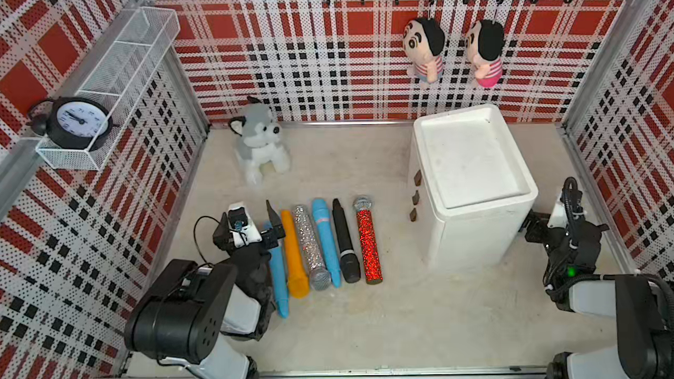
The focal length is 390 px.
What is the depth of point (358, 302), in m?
0.875
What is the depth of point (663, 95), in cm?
88.8
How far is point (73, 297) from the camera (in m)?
0.731
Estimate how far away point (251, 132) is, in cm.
97.7
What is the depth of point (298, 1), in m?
0.966
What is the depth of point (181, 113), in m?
1.160
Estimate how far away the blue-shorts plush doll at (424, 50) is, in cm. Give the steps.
True span ≈ 16.6 cm
Endpoints: (424, 16), (424, 84)
Apparent span = 84 - 16 = 68 px
Depth = focal length * true span / apparent span = 390 * 16.6 / 68 = 95.2 cm
